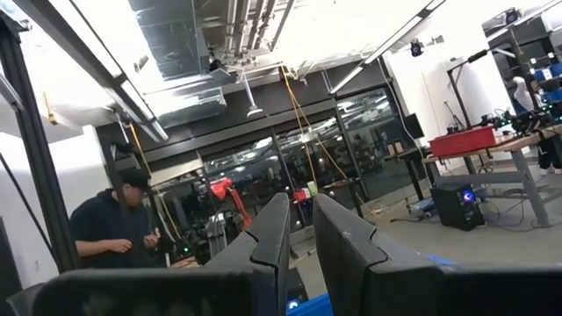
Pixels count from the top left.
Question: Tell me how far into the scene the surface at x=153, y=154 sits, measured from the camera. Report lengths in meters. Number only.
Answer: 5.11

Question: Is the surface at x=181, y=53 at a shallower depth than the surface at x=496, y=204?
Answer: yes

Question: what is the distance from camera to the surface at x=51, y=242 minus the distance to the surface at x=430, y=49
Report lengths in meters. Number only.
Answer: -4.55

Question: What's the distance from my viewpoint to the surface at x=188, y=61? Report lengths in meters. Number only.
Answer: 2.79

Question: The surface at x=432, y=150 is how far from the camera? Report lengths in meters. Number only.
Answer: 3.49

